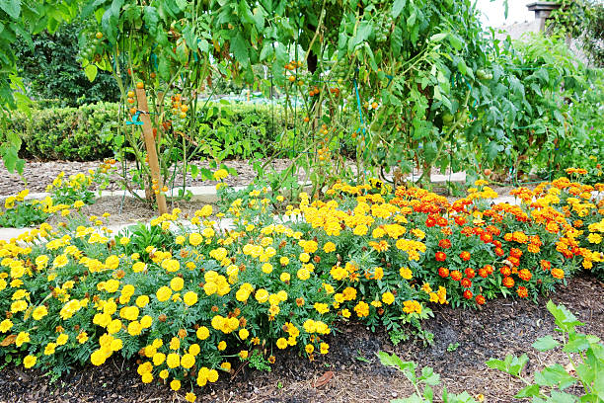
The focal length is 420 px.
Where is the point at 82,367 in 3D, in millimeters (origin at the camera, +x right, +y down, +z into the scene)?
(-795, 602, 1520)

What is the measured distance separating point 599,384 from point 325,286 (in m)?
0.89

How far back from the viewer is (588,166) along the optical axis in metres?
3.92

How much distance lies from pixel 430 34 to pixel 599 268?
1651mm

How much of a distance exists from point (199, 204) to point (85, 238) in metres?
1.14

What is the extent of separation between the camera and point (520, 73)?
3.30 metres

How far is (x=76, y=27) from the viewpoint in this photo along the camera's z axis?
24.2ft

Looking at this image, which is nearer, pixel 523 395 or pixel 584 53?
pixel 523 395

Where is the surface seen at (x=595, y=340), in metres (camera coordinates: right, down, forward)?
(0.61, 0.29, 0.87)

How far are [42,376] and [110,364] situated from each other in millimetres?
227

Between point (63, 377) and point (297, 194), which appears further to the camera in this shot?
point (297, 194)

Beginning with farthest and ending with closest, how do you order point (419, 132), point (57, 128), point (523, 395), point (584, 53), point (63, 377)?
point (584, 53) > point (57, 128) > point (419, 132) > point (63, 377) > point (523, 395)

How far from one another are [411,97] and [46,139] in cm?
467

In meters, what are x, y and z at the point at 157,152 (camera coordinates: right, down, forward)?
(-0.95, -0.32, 2.77)

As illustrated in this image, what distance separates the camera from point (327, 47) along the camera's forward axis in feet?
10.1

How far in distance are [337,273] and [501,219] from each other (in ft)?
3.25

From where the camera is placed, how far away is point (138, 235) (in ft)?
6.90

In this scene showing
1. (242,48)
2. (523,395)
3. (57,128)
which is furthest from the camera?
(57,128)

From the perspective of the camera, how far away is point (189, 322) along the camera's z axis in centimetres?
142

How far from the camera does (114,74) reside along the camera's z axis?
2.38 metres

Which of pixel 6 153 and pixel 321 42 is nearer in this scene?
pixel 6 153

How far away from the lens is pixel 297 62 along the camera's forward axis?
2537 mm

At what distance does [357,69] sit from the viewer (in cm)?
277
